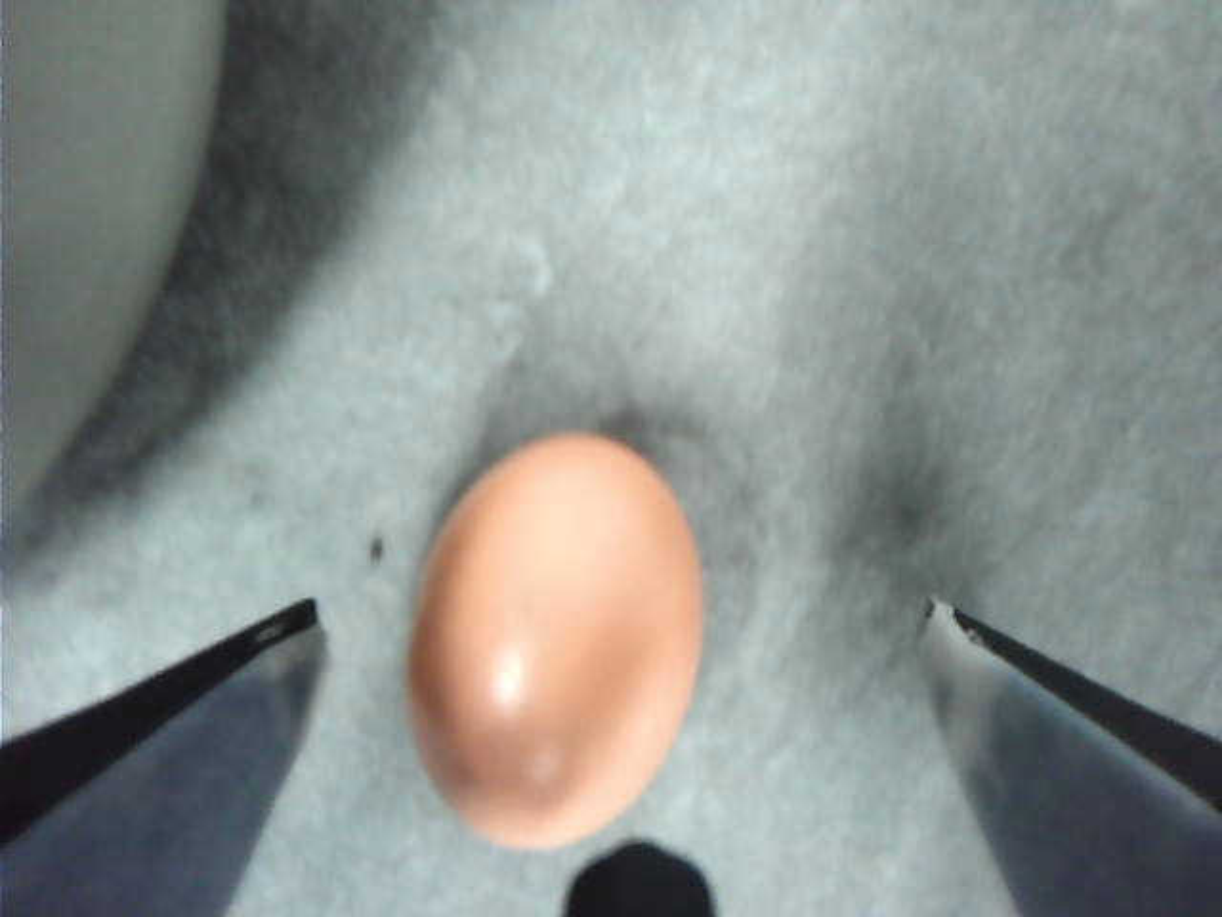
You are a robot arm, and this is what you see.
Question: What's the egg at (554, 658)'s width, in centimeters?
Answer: Looks like 4.2 cm.

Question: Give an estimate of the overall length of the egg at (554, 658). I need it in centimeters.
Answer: Somewhere around 6.0 cm.

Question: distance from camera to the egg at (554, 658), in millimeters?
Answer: That's 119 mm.

